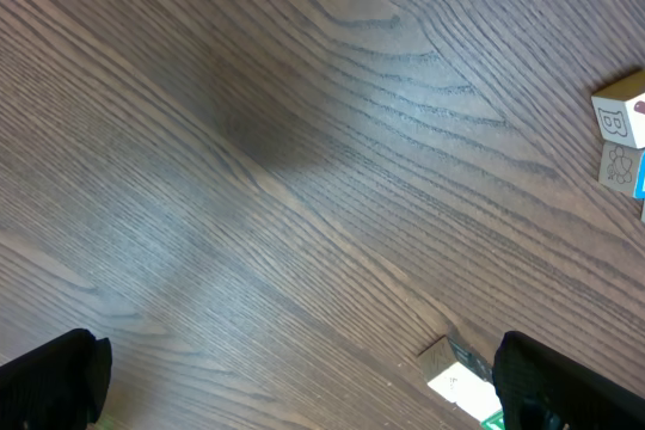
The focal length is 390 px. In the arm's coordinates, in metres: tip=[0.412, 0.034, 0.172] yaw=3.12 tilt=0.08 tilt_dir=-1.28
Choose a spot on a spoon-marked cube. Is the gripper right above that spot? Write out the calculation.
Spoon-marked cube: pixel (634, 167)
Going straight down, the gripper lands at: (292, 167)
Error right in the picture ≈ 0.197 m
Error up in the picture ≈ 0.012 m
Picture right, in the arm's axes = (cos(yaw), sin(yaw)) = (cos(3.12), sin(3.12)) = (-1.000, 0.022)
Picture up, in the arm's axes = (-sin(yaw), cos(yaw)) = (-0.022, -1.000)
Move = error right · picture right + error up · picture up = 0.197 · (-1.000, 0.022) + 0.012 · (-0.022, -1.000) = (-0.197, -0.008) m
Target = tip + move = (0.412, 0.034) + (-0.197, -0.008) = (0.215, 0.026) m
Length of the move = √((-0.197)² + (-0.008)²) = 0.197 m
Lined up (within 0.02 m)? 0.197 ≥ 0.02, so no
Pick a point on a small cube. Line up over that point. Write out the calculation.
Small cube: pixel (632, 102)
Going straight down, the gripper lands at: (292, 167)
Error right in the picture ≈ 0.182 m
Error up in the picture ≈ 0.048 m
Picture right, in the arm's axes = (cos(yaw), sin(yaw)) = (cos(3.12), sin(3.12)) = (-1.000, 0.022)
Picture up, in the arm's axes = (-sin(yaw), cos(yaw)) = (-0.022, -1.000)
Move = error right · picture right + error up · picture up = 0.182 · (-1.000, 0.022) + 0.048 · (-0.022, -1.000) = (-0.183, -0.044) m
Target = tip + move = (0.412, 0.034) + (-0.183, -0.044) = (0.229, -0.010) m
Length of the move = √((-0.183)² + (-0.044)²) = 0.188 m
Already lined up (within 0.02 m)? 0.188 ≥ 0.02, so no
